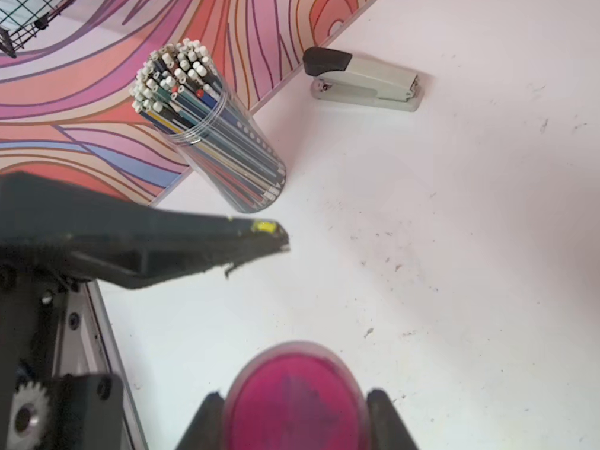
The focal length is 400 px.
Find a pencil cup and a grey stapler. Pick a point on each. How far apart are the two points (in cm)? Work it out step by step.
Pencil cup: pixel (226, 149), depth ≈ 41.0 cm
Grey stapler: pixel (352, 77), depth ≈ 48.1 cm
Difference in the image plane ≈ 16.4 cm
Depth difference = 48.1 - 41.0 = 7.1 cm
Distance = √(difference in the image plane² + depth difference²) = √(16.4² + 7.1²) = 17.9 cm
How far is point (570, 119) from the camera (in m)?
0.393
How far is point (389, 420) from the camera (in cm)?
8.2
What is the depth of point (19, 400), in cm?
10.8
